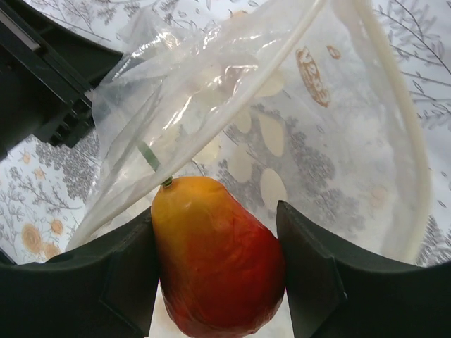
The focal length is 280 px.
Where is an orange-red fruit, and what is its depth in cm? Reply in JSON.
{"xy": [223, 262], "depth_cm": 9.8}
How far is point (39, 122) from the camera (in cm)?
17.2
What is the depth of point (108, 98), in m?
0.206
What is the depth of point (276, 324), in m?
0.238
